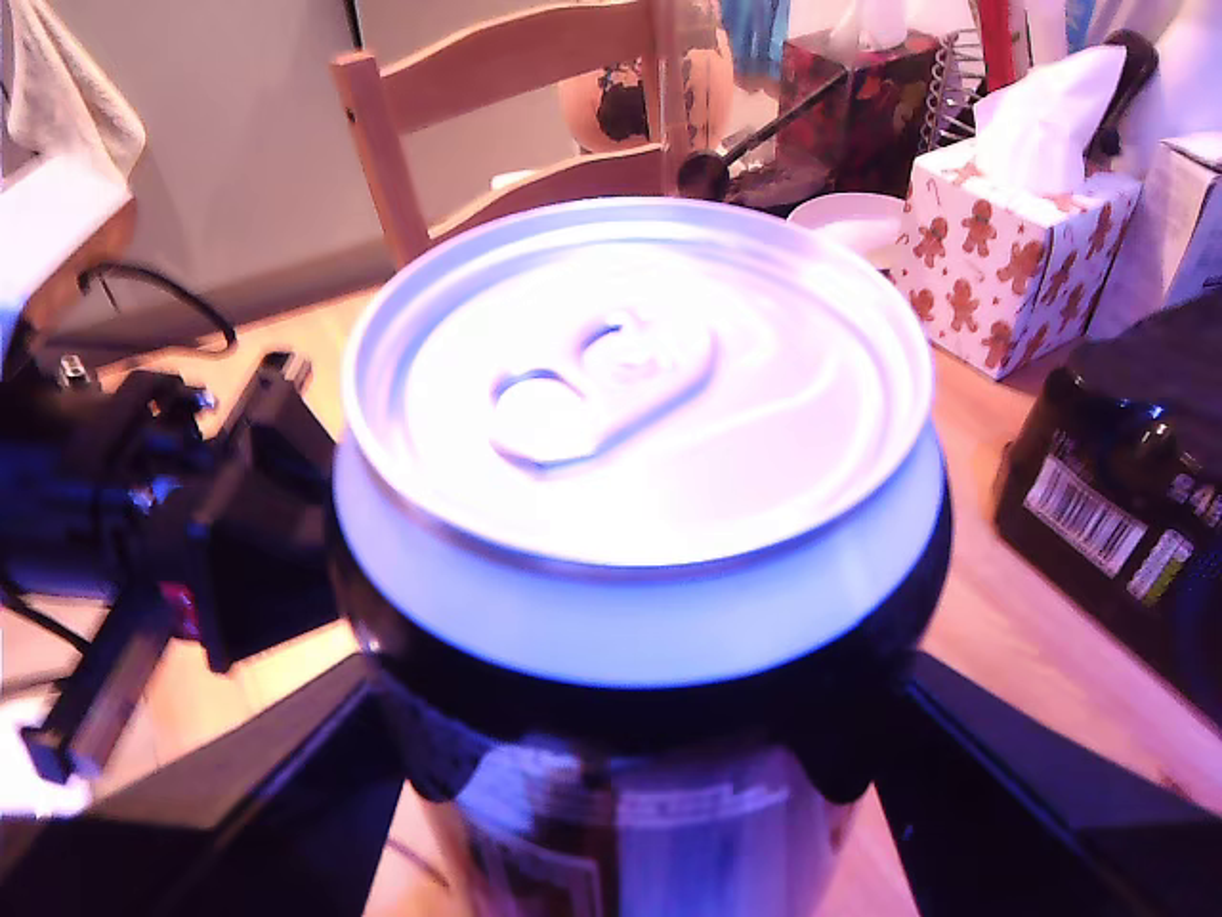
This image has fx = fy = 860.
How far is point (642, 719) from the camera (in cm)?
7.4
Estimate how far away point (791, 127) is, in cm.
75.6
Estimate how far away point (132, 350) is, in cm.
195.8
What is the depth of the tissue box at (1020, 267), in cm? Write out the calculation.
Actual size ≈ 13.9 cm
Edges: (898, 239), (1101, 286)
Apparent size = √((1101 - 898)² + (286 - 239)²) = 208 px
Distance = focal length · actual size / apparent size = 860 · 13.9 / 208 = 57.5 cm
